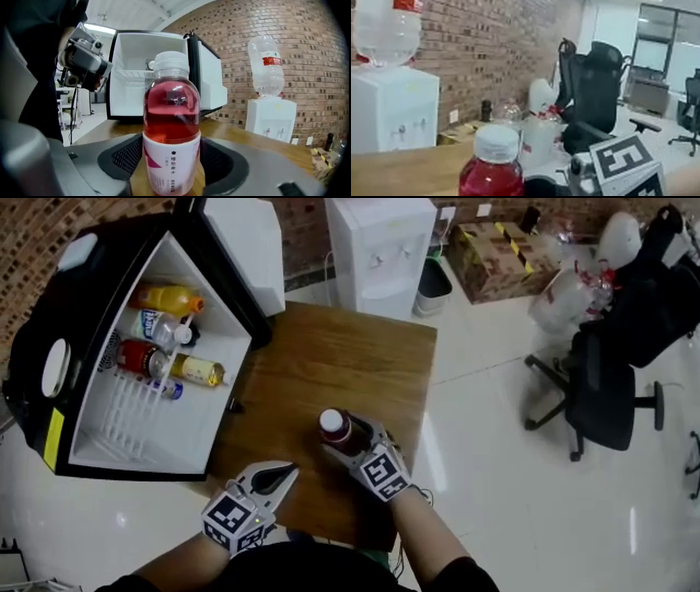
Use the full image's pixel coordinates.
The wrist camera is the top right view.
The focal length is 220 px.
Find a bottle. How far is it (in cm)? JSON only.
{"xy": [490, 174], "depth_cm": 20.0}
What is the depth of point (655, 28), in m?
4.150
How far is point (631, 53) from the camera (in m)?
4.289
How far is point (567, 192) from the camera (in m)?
0.238
